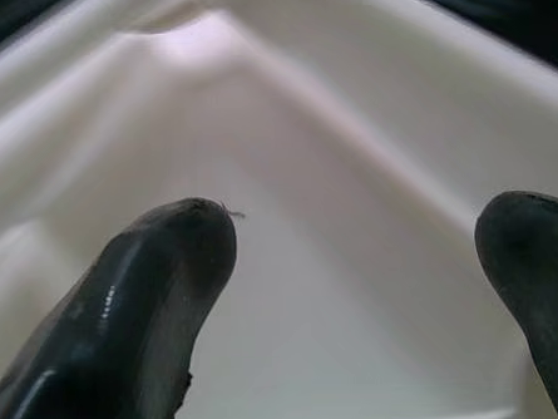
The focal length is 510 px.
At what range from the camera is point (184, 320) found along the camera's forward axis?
0.080 metres

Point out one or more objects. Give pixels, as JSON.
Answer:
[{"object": "ribbed underside", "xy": [324, 158]}]

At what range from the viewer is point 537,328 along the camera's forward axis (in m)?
0.080

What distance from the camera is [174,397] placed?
0.076 meters

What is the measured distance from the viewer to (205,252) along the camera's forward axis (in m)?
0.090

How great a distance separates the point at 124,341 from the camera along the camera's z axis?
0.203ft

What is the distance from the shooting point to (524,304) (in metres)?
0.084

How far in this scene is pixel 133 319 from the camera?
0.064m

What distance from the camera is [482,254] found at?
0.329 ft

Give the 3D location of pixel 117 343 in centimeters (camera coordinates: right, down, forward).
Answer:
(-1.9, 1.6, 6.1)
